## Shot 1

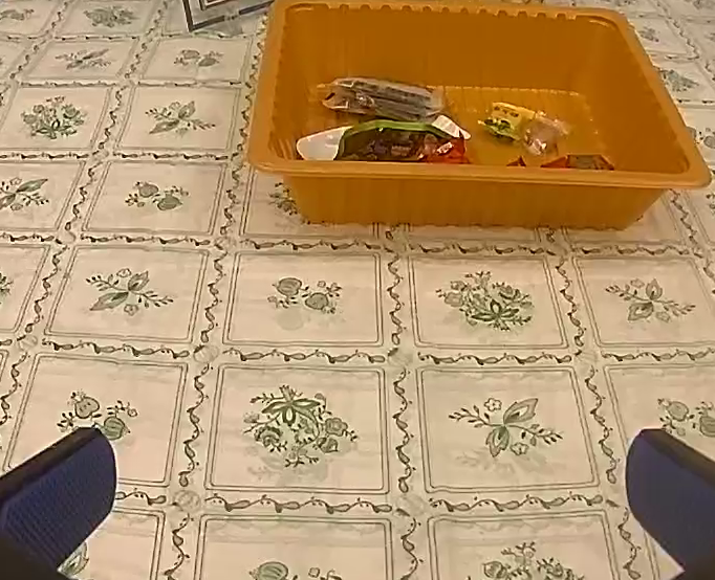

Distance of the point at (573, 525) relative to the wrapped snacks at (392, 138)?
26.5 cm
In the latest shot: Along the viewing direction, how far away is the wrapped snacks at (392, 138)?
48.7 cm
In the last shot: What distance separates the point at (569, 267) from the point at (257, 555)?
25.2 cm
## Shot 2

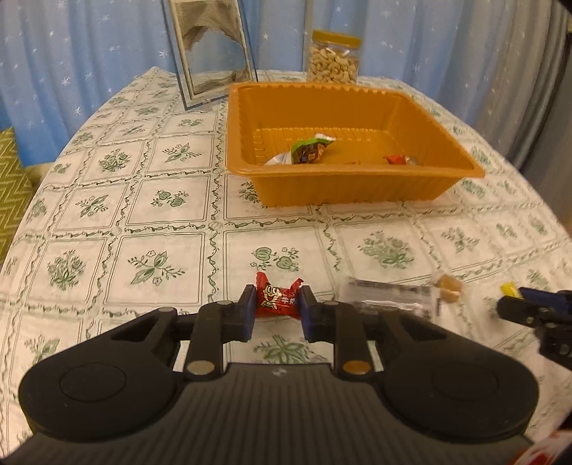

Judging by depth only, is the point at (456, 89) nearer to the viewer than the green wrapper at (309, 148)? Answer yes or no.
no
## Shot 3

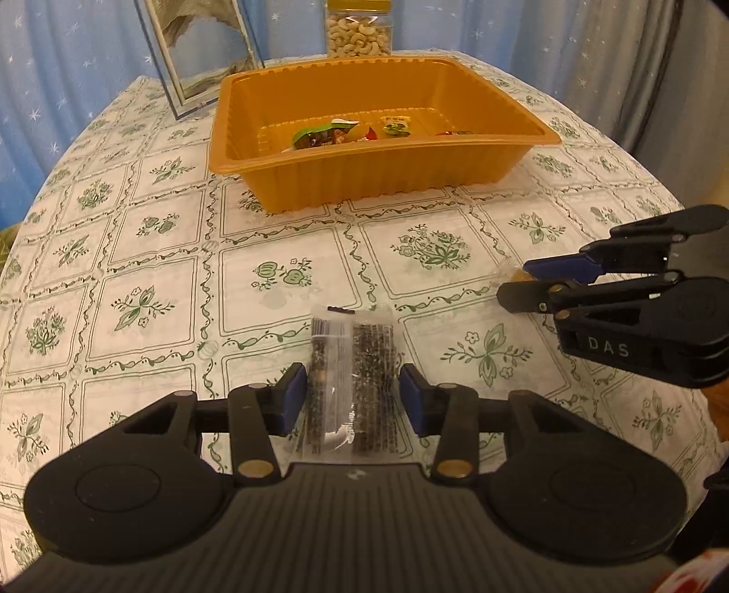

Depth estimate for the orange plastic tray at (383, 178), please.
24.0 cm
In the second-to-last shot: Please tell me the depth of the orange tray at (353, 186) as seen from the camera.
23.5 cm
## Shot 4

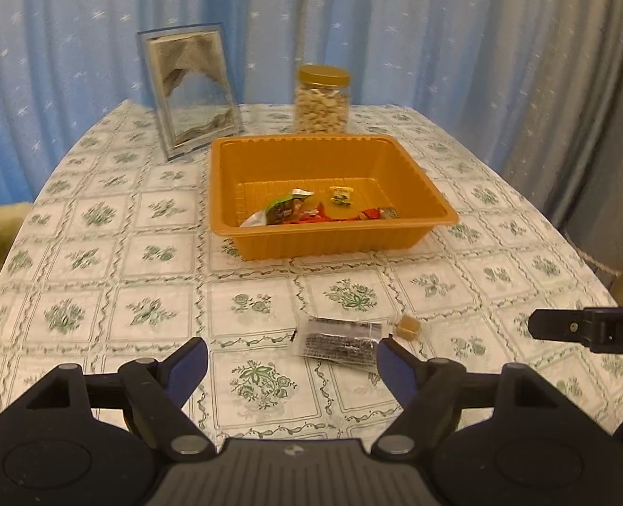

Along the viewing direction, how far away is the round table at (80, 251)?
36.0 cm
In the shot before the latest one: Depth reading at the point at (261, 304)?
19.6 cm
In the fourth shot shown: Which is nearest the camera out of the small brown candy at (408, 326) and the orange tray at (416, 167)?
the small brown candy
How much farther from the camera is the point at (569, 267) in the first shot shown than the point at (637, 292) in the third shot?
35.2 cm
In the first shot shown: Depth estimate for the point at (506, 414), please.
38.2 cm
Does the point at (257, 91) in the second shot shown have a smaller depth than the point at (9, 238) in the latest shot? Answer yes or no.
yes
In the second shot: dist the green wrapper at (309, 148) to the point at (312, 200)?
6.6 cm
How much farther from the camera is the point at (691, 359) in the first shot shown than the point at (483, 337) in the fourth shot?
8.1 cm
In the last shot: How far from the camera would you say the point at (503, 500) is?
4.1 cm
